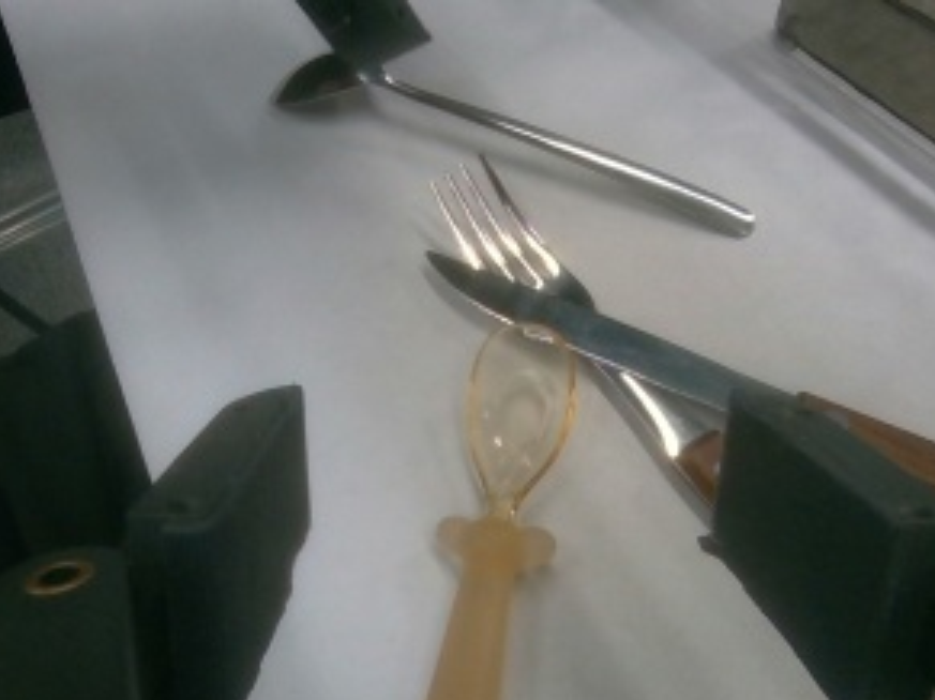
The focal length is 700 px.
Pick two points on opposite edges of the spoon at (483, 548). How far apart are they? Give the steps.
Actual span ≈ 2.3 cm
Opposite edges: (446, 543), (547, 558)
Span in pixels = √((547 - 446)² + (558 - 543)²) = 102 px
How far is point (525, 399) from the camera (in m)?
0.186
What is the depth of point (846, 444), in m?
0.081
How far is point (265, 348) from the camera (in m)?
0.207
